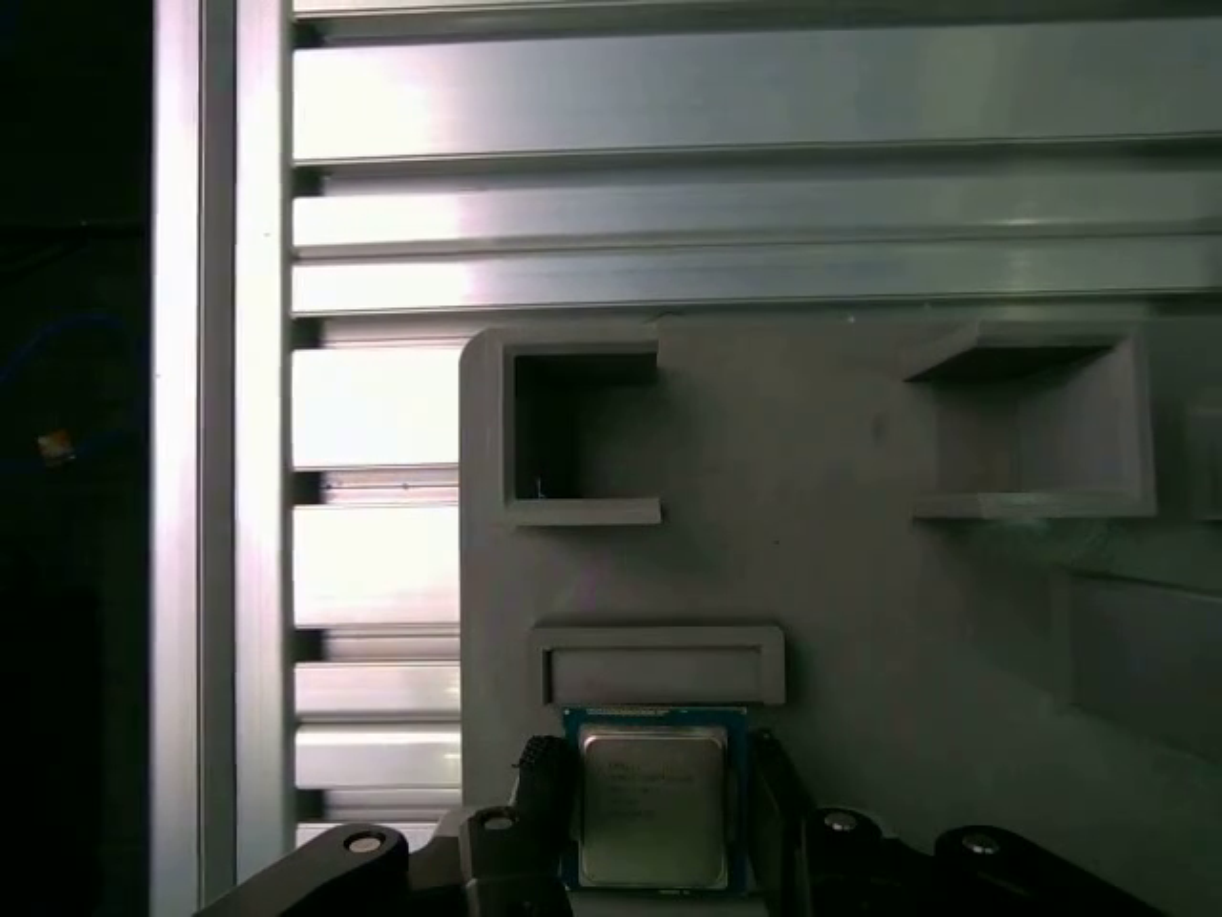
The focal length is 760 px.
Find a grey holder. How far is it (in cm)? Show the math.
Location: (1041, 402)
Endpoints: (937, 421), (1149, 418)
Apparent span = √((1149 - 937)² + (421 - 418)²) = 212 px
Actual span ≈ 4.6 cm
Distance from the camera = focal length × actual span / apparent span = 760 × 4.6 / 212 = 16.5 cm
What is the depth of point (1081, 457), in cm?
15.4
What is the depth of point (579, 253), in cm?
19.3
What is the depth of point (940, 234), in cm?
19.1
